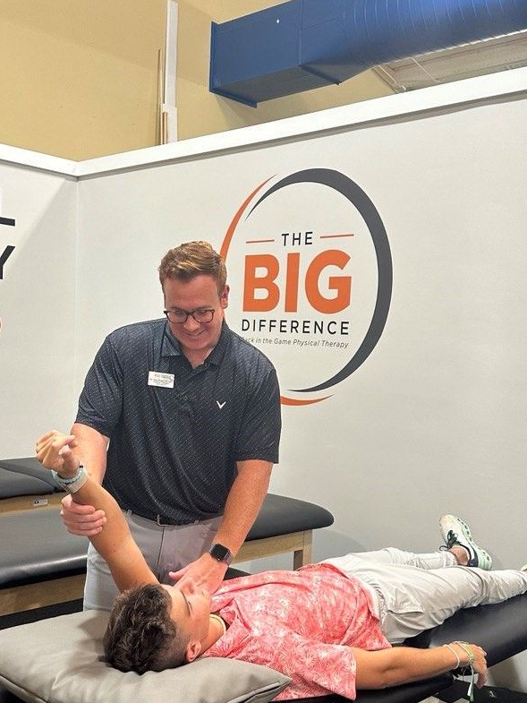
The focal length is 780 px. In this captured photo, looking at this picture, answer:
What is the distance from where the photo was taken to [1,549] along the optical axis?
2.08m

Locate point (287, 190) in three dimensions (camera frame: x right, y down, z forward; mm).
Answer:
(99, -645, 3193)

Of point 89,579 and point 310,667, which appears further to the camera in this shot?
point 89,579

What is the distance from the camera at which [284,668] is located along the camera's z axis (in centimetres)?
148

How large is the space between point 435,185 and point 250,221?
0.88m

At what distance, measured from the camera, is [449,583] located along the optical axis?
1.95m

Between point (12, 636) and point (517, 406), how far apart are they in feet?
5.56

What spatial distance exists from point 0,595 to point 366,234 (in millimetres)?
1779

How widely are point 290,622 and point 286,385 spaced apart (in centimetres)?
164

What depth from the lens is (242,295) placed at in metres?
3.40

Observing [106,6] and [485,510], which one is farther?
[106,6]

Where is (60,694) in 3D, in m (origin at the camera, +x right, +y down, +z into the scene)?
(-0.34, 0.57, 1.28)

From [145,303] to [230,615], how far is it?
242 cm

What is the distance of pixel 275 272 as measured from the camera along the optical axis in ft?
10.7

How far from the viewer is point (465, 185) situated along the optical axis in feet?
8.72

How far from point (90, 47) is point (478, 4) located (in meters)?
2.32

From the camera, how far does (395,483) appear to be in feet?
9.30

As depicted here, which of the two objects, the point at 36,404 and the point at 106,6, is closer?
the point at 36,404

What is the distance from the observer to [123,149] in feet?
16.8

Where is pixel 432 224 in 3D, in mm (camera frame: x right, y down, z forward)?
(591, -441, 2747)

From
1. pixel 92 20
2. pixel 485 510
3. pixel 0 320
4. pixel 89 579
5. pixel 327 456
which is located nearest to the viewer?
pixel 89 579

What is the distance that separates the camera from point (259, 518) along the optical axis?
8.68ft

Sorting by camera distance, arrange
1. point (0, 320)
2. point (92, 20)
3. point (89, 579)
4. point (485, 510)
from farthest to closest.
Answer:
1. point (92, 20)
2. point (0, 320)
3. point (485, 510)
4. point (89, 579)
